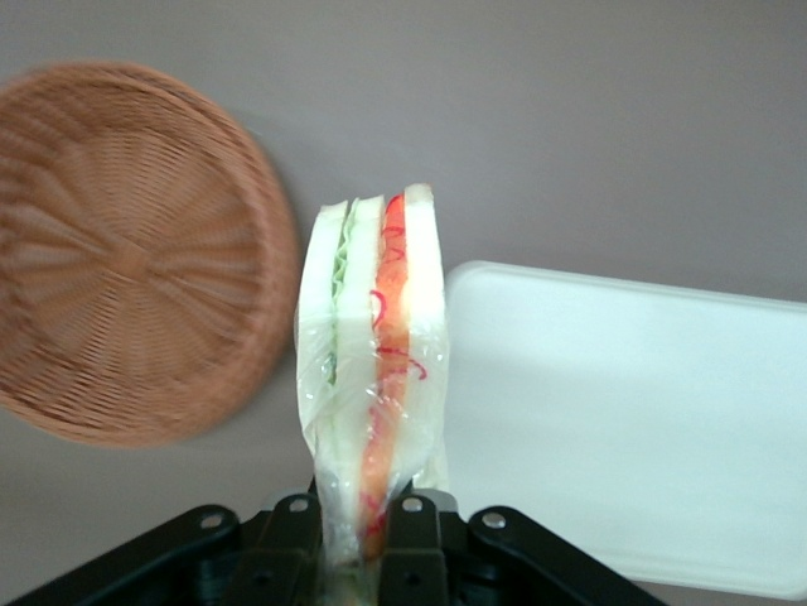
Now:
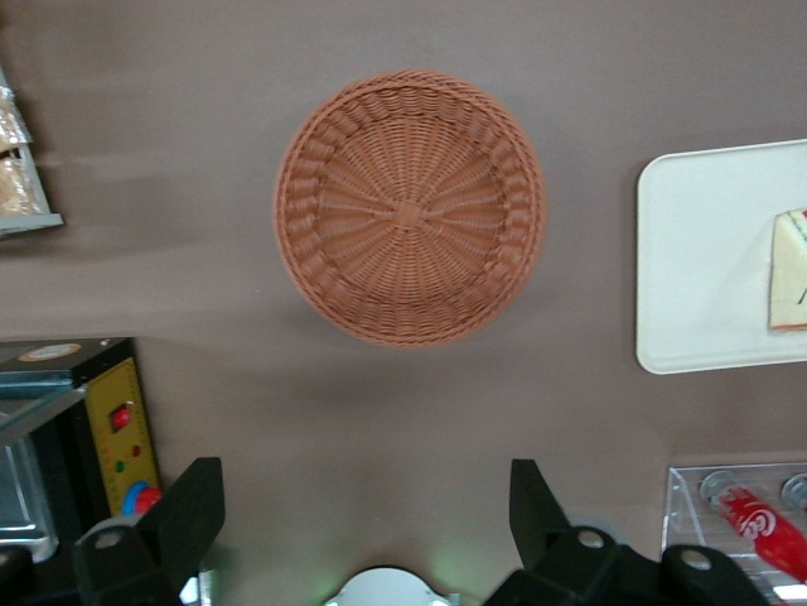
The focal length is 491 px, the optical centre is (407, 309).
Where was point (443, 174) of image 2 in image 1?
[188, 220]
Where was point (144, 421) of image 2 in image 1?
out of view
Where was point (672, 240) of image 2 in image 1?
[483, 374]
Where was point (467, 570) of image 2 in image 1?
out of view
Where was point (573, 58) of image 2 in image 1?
[385, 112]
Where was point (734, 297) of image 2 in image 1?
[554, 466]
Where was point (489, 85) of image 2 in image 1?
[273, 120]
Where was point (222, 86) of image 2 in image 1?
out of view
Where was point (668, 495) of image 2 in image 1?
out of view
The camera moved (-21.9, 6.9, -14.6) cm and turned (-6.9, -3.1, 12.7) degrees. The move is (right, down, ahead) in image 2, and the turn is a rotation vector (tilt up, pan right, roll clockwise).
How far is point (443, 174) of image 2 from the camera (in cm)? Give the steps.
Match in image 1: (188, 220)
Lens distortion: small
Without the rotation = (188, 220) rotated by (6.9, 3.1, -12.7) degrees = (194, 209)
Disparity in x = 194 - 443 = -249 px
Pixels from centre = 194 - 407 = -213 px
Depth = (focal length * move right - pixels from centre * move ahead) / disparity = (491 * (-21.9) - (-213) * (-14.6)) / (-249) = (-10752.9 - 3109.8) / (-249) = -13862.7 / (-249) = 55.7 cm
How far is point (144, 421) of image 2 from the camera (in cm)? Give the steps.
Match in image 1: out of view, so can't triangulate
Estimated depth: about 62.6 cm
